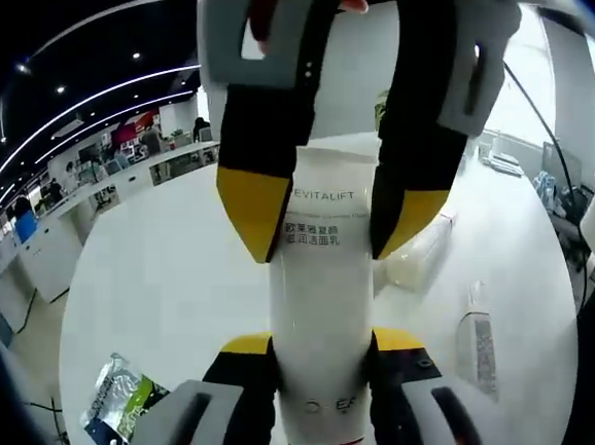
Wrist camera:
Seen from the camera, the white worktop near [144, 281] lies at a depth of 10 in.
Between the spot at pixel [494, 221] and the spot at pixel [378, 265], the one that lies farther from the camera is the spot at pixel [494, 221].
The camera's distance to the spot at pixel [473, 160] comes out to 28 in.
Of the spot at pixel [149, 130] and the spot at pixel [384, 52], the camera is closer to the spot at pixel [384, 52].
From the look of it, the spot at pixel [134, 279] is 10 in from the camera.
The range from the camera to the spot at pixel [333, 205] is 4 in.
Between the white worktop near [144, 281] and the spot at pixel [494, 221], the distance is 23 in.
